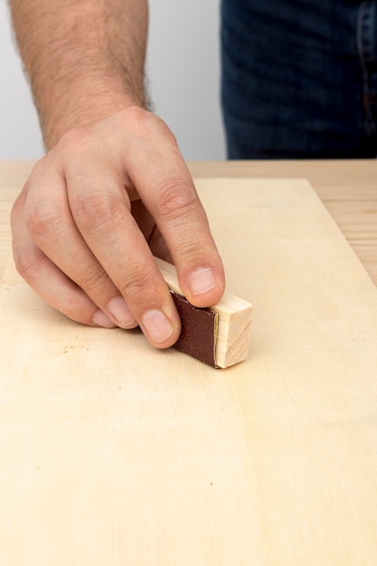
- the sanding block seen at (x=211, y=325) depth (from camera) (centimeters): 49.1
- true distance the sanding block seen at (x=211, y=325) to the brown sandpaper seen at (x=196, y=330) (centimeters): 1.1
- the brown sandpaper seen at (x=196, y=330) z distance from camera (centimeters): 50.0
